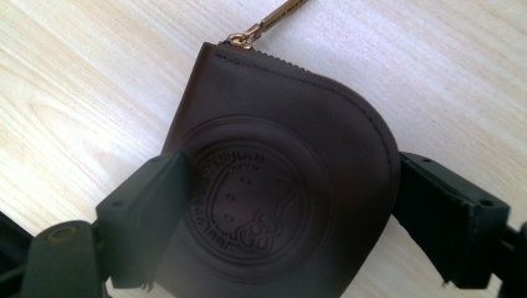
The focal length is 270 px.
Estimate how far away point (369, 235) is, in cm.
9.3
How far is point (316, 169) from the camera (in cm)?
9.1
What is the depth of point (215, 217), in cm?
10.2
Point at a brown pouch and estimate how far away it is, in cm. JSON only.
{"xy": [284, 139], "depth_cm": 9.1}
